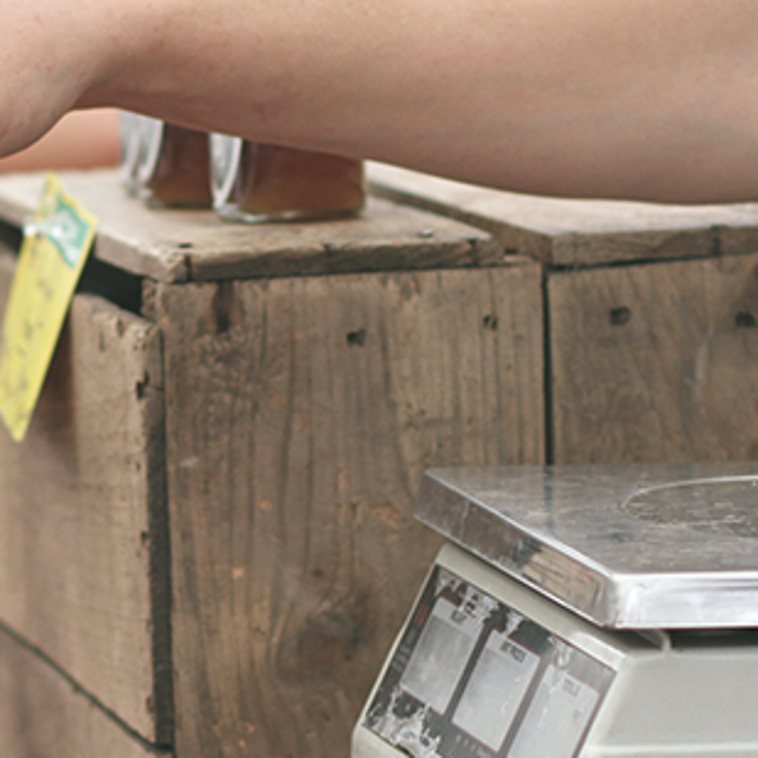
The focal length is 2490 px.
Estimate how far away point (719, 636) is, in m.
0.920
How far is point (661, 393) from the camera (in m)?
1.122
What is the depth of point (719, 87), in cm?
107.1
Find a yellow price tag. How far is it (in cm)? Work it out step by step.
Position in the image: (40, 302)
Edge pixels: (11, 437), (62, 185)
Span in pixels = sqrt((62 - 11)^2 + (437 - 185)^2) = 257 px
Real span: about 12.2 cm
Distance = focal length * real span / span in pixels = 2490 * 12.2 / 257 = 118.2 cm
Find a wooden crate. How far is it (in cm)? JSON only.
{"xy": [710, 322], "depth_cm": 111.9}
